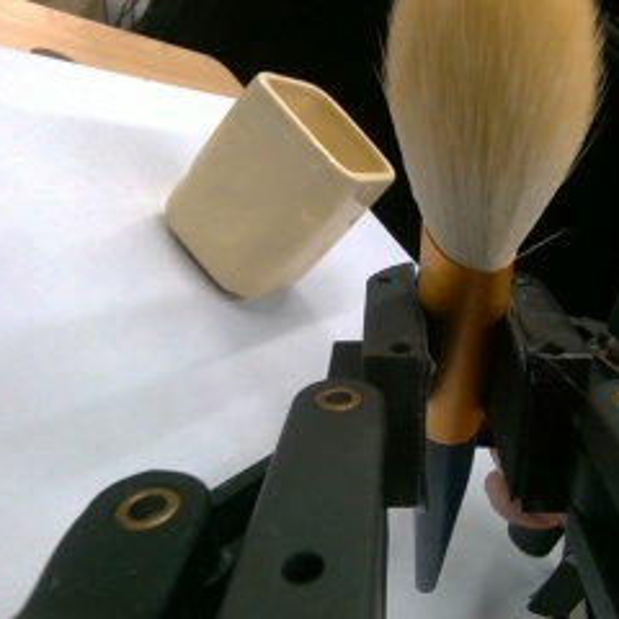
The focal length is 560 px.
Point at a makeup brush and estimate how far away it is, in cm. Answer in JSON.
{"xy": [491, 58], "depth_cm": 7.3}
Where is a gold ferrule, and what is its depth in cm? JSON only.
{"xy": [460, 292], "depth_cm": 9.3}
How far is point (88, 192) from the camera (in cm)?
31.5
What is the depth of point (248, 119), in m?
0.296
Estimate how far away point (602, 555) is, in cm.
7.2
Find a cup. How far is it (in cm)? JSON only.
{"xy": [290, 174], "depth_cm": 29.7}
